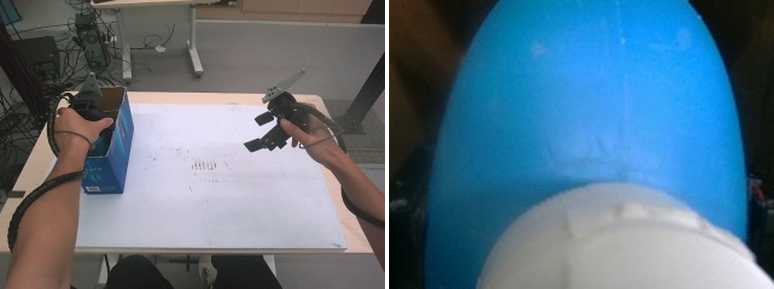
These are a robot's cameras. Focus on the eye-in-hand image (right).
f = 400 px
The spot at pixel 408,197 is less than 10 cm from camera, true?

yes

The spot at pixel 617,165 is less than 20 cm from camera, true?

yes

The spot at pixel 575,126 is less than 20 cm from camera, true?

yes

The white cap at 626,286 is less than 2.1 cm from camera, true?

no

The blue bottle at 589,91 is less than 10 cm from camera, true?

yes

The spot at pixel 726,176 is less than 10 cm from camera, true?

yes

